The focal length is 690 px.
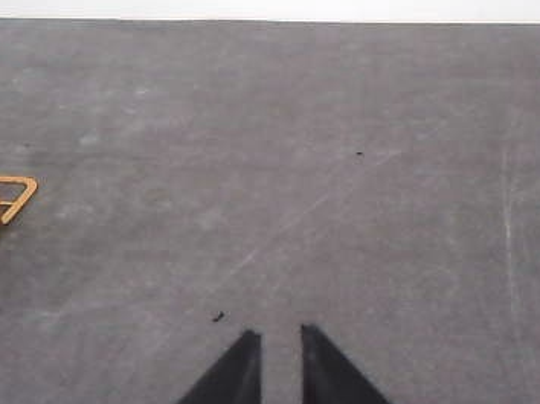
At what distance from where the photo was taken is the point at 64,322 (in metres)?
0.318

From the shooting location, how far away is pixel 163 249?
0.365 meters

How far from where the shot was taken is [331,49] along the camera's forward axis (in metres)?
0.627

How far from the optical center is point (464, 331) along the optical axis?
0.309m

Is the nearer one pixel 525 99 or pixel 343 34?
pixel 525 99

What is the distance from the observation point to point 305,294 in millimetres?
332

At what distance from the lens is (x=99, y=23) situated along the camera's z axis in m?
0.695

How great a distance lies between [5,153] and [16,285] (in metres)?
0.150

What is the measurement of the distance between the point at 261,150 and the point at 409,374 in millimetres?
211

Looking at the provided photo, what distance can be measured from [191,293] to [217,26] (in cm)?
41.6

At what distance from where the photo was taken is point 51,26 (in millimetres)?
686

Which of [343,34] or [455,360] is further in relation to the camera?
[343,34]

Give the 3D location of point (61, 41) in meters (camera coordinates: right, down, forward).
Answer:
(-0.195, -0.151, 0.649)

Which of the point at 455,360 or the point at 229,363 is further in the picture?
the point at 455,360

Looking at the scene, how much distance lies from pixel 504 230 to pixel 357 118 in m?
0.160

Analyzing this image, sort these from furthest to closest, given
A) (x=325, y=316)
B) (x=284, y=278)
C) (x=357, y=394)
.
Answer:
1. (x=284, y=278)
2. (x=325, y=316)
3. (x=357, y=394)

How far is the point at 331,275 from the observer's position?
34.4 cm

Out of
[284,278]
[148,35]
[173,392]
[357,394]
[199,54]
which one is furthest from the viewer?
[148,35]

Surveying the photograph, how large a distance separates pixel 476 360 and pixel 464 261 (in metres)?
0.071

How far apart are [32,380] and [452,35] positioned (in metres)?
0.512

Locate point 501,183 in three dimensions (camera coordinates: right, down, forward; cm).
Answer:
(14.0, -1.1, 41.7)

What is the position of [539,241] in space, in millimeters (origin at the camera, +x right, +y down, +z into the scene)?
(143, 21, 366)

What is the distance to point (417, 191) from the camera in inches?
16.20
